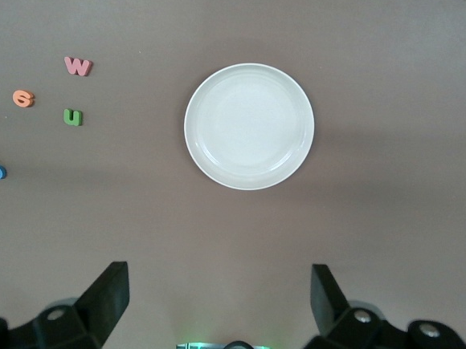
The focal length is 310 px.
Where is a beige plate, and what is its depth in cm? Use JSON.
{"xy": [250, 126], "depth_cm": 49.5}
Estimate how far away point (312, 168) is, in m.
0.518
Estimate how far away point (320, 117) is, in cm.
49.5
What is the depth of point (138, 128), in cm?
49.7
